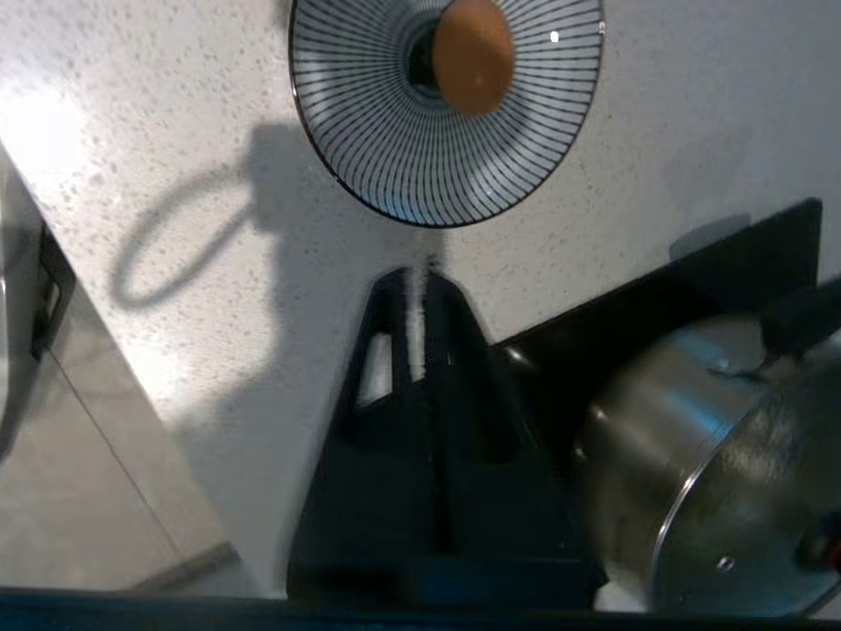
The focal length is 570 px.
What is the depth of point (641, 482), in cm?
37.2
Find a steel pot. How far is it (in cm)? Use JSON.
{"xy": [705, 414], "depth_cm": 35.8}
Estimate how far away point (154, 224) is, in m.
0.31
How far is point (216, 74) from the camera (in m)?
0.29
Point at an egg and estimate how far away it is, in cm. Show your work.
Pixel: (472, 51)
Opposite edges: (432, 58), (514, 58)
Span in the image = 514 - 432 = 82 px
Actual span: about 4.3 cm
Distance = focal length * actual span / span in the image = 570 * 4.3 / 82 = 29.9 cm
